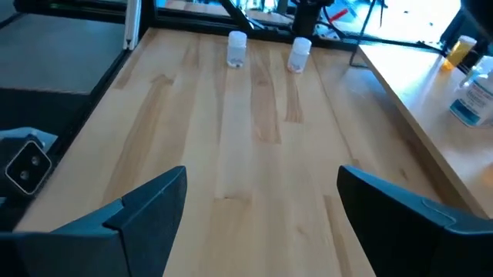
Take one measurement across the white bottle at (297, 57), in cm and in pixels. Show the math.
Actual size ~ 6.4 cm
Opposite edges: (294, 71), (304, 37)
Apparent size = sqrt((304 - 294)**2 + (71 - 37)**2) = 35 px
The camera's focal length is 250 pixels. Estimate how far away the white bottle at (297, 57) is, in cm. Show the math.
Distance from the camera = focal length * actual size / apparent size = 250 * 6.4 / 35 = 45.7 cm
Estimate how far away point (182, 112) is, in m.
0.381
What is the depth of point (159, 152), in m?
0.322
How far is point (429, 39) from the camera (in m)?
0.654
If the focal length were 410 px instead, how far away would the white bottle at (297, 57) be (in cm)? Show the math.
Distance from the camera = focal length * actual size / apparent size = 410 * 6.4 / 35 = 75.0 cm
